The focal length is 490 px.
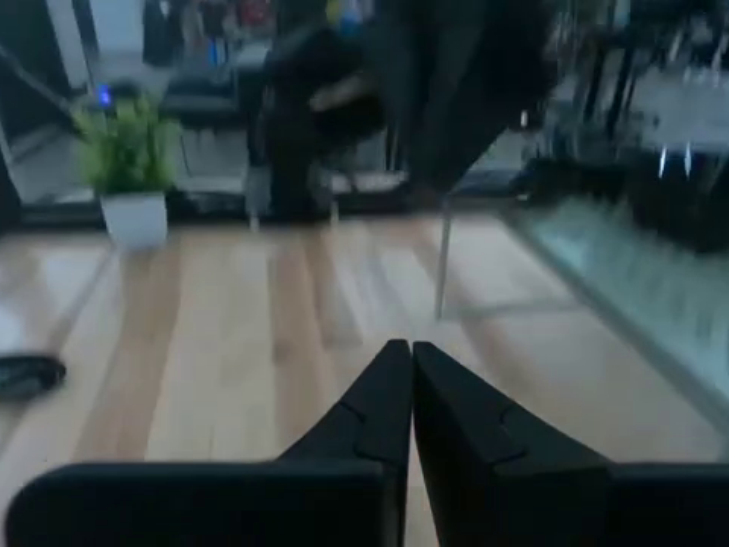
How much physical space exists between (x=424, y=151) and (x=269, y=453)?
243 millimetres

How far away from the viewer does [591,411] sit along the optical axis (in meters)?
0.38

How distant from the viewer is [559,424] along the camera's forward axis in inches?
14.41

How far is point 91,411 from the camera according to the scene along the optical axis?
36.0 centimetres

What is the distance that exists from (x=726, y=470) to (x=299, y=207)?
674mm

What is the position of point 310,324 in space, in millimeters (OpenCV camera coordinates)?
(-51, 49, 472)

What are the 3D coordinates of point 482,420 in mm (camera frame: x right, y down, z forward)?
(17, 21, 69)

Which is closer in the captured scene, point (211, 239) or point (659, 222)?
point (659, 222)

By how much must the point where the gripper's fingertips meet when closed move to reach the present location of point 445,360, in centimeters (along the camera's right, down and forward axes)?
(0.5, -0.3, -1.5)

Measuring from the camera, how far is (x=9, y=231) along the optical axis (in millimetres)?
625

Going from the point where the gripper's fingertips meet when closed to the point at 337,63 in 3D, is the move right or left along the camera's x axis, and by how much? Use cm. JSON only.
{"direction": "left", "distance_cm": 2.4}

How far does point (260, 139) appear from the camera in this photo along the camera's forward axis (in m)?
0.63

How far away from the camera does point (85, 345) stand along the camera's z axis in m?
0.43

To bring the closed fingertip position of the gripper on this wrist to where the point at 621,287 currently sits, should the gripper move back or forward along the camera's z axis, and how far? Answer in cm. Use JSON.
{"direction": "forward", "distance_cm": 12.9}

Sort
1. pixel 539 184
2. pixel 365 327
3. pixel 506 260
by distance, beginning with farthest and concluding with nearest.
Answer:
1. pixel 506 260
2. pixel 365 327
3. pixel 539 184

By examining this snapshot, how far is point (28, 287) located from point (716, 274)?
593 mm

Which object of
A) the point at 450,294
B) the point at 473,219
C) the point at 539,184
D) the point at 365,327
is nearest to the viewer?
the point at 539,184

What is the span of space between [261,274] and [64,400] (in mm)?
239

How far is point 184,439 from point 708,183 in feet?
1.26

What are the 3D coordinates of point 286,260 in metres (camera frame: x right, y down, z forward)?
(-0.093, -0.015, 0.588)

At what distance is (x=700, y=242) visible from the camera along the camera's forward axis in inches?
10.67

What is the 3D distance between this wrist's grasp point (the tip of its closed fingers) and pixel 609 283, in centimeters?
17.2

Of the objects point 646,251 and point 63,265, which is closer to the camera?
point 646,251

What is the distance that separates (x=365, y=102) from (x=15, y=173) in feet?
1.88

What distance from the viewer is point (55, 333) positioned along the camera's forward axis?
0.44 meters

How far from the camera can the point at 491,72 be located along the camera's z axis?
0.18 meters

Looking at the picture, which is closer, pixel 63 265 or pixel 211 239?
pixel 63 265
